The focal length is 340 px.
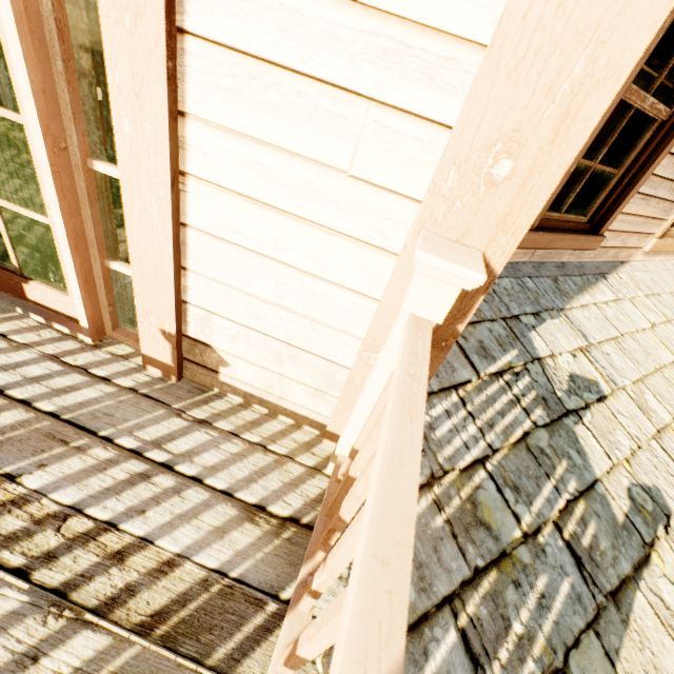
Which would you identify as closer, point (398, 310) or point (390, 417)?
point (390, 417)

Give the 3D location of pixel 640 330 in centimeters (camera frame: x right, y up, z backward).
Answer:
(256, 6, -283)

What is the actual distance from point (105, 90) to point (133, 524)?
3.43 meters

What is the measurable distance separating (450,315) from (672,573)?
5.33 feet

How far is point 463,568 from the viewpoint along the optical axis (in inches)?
44.2

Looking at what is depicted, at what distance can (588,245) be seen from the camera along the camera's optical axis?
294 centimetres

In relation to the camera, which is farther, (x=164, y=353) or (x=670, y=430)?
(x=670, y=430)

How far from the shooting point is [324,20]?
749mm

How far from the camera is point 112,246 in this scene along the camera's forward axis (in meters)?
1.45

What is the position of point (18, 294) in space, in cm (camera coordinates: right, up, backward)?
(-153, 21, -162)

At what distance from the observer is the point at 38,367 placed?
1.45m

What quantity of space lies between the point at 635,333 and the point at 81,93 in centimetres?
374

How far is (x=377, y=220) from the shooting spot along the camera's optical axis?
960 millimetres

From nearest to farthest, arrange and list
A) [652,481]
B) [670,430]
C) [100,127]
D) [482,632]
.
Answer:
[482,632] < [100,127] < [652,481] < [670,430]

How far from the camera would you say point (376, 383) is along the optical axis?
1.08m

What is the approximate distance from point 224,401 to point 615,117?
9689mm

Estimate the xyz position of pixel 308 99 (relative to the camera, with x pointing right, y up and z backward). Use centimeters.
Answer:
(-7, 59, -84)

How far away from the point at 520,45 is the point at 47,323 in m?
2.07

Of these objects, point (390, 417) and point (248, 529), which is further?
point (248, 529)

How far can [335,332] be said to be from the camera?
1.22m

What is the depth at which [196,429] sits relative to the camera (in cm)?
143

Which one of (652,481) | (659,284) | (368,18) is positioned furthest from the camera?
(659,284)

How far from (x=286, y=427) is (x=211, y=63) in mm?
1318
